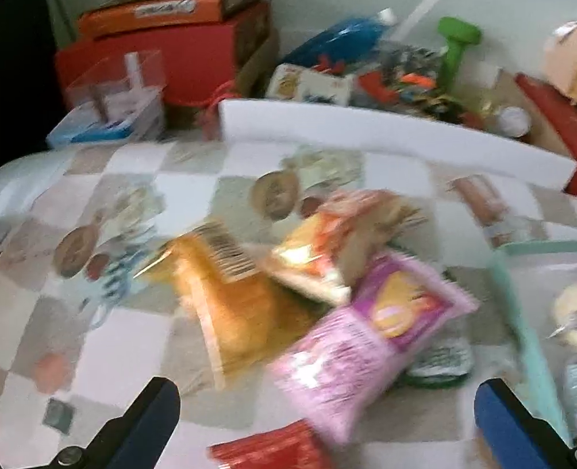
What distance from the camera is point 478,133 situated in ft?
1.050

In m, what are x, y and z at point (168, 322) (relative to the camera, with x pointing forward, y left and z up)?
(0.217, 0.079, -0.055)

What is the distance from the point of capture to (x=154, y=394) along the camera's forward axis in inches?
3.53

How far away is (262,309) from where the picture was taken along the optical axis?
0.186 meters

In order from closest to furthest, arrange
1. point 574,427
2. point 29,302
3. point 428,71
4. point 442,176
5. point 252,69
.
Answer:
point 574,427, point 29,302, point 442,176, point 252,69, point 428,71

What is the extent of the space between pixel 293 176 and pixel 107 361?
8.10 inches

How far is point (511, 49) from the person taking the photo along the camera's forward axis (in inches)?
19.05

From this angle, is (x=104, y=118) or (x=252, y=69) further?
(x=252, y=69)

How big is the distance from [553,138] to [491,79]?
0.234 meters

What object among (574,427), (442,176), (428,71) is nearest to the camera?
(574,427)

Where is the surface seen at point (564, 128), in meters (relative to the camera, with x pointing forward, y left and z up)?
(0.376, -0.382, 0.169)

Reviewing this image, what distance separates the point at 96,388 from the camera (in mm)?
184

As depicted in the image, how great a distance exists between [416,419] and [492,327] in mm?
92

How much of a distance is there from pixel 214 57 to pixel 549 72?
56.3 centimetres

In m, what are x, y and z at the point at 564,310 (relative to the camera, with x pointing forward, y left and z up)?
(0.192, -0.196, -0.048)

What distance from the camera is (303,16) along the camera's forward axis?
0.534 metres

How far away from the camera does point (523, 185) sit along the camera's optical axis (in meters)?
0.315

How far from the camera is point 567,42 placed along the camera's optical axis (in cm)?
39.5

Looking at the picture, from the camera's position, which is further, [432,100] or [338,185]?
[432,100]

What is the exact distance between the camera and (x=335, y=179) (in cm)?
30.1

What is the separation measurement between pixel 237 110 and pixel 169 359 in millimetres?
252

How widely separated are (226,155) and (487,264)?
244 millimetres

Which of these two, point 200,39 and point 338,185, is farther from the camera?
point 200,39
